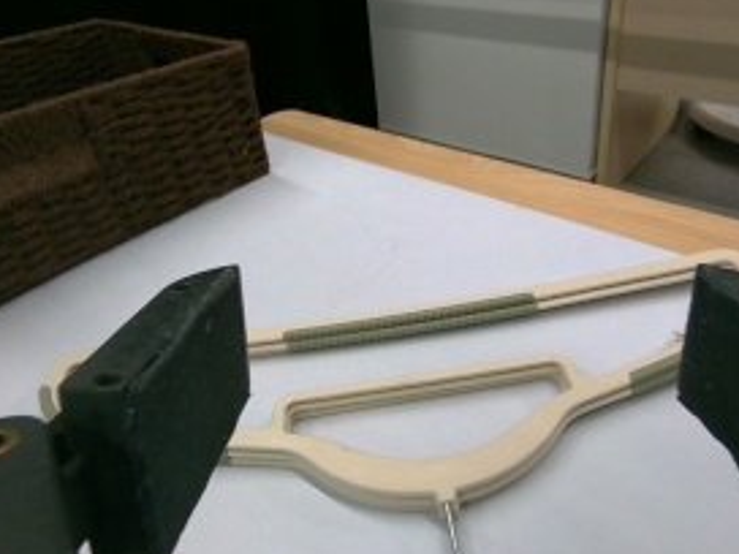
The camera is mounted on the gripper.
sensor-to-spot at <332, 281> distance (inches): 16
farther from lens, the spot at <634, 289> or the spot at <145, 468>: spot at <634, 289>
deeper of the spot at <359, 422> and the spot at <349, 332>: spot at <349, 332>
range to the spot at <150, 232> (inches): 19
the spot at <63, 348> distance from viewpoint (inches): 15
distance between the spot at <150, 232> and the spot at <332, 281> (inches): 7
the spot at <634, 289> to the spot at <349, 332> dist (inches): 7
